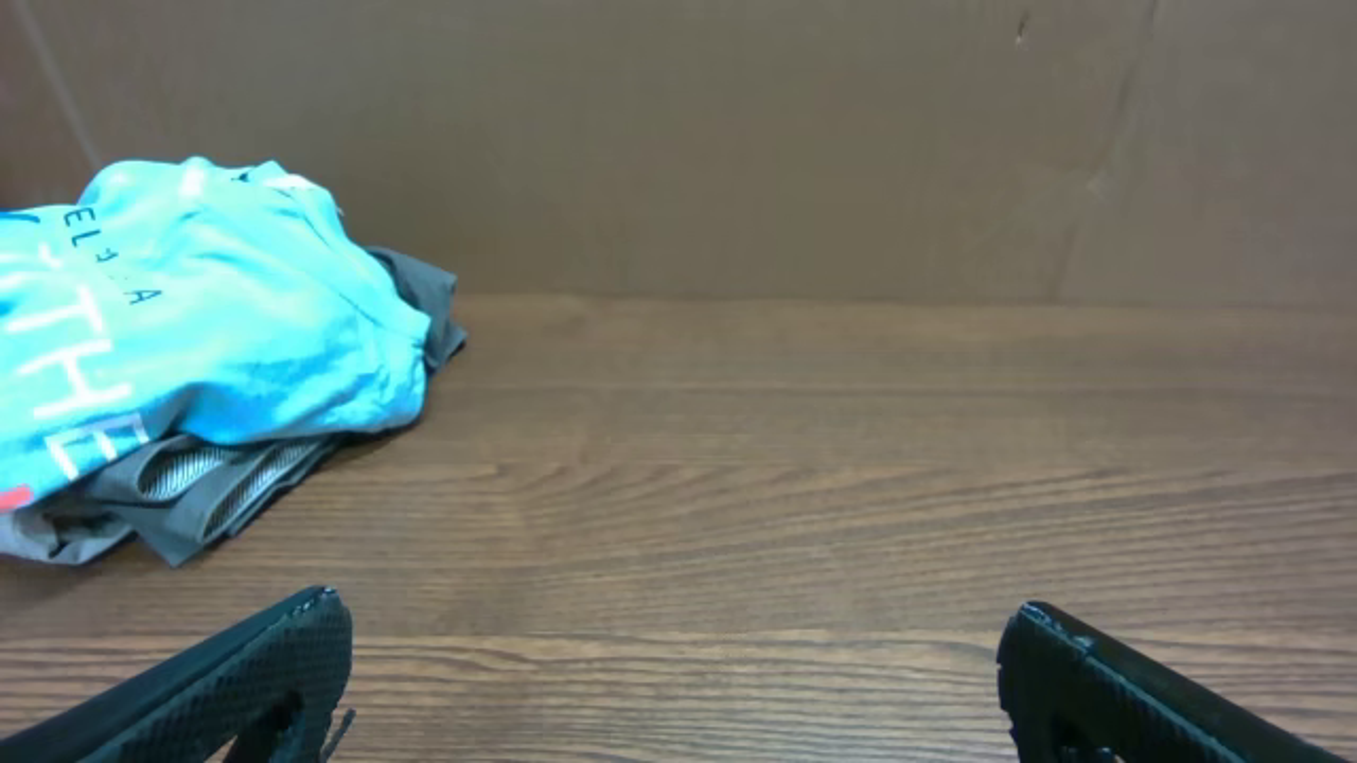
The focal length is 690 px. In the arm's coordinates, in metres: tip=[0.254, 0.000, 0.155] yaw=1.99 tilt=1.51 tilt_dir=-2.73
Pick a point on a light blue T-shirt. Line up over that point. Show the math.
Light blue T-shirt: pixel (208, 321)
Spot straight below the gripper: below the image
Error right in the image ≈ -0.220 m
Error up in the image ≈ 0.231 m
Image right, in the arm's axes = (cos(yaw), sin(yaw)) = (cos(1.99), sin(1.99)) = (-0.407, 0.913)
Image up, in the arm's axes = (-sin(yaw), cos(yaw)) = (-0.913, -0.407)
Move = error right × image right + error up × image up = -0.220 × (-0.407, 0.913) + 0.231 × (-0.913, -0.407) = (-0.121, -0.295) m
Target = tip + move = (0.254, 0.000) + (-0.121, -0.295) = (0.133, -0.295) m
Distance to move = √((-0.121)² + (-0.295)²) = 0.319 m
Lined up before the move (within 0.02 m)? 0.319 ≥ 0.02, so no
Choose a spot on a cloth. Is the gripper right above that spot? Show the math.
Cloth: pixel (185, 490)
Spot straight below the gripper: below the image
Error right in the image ≈ -0.223 m
Error up in the image ≈ 0.183 m
Image right, in the arm's axes = (cos(yaw), sin(yaw)) = (cos(1.99), sin(1.99)) = (-0.407, 0.913)
Image up, in the arm's axes = (-sin(yaw), cos(yaw)) = (-0.913, -0.407)
Move = error right × image right + error up × image up = -0.223 × (-0.407, 0.913) + 0.183 × (-0.913, -0.407) = (-0.076, -0.278) m
Target = tip + move = (0.254, 0.000) + (-0.076, -0.278) = (0.178, -0.278) m
Distance to move = √((-0.076)² + (-0.278)²) = 0.288 m
Lined up (within 0.02 m)? 0.288 ≥ 0.02, so no
